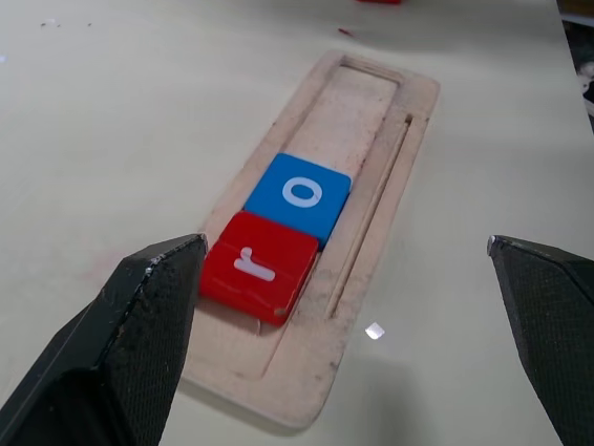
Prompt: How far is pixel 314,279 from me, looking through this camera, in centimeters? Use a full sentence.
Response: Pixel 314,279 is at a depth of 13.6 centimeters.

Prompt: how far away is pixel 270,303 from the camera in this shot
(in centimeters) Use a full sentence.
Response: The z-distance from the camera to pixel 270,303 is 12.4 centimeters.

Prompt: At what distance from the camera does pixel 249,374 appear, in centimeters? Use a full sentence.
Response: Pixel 249,374 is at a depth of 11.7 centimeters.

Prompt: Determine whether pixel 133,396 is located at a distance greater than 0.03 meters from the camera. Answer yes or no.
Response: Yes

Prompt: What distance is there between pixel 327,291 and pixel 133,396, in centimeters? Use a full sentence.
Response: Pixel 133,396 lies at a distance from pixel 327,291 of about 7.8 centimeters.

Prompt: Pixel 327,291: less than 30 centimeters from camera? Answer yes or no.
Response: Yes

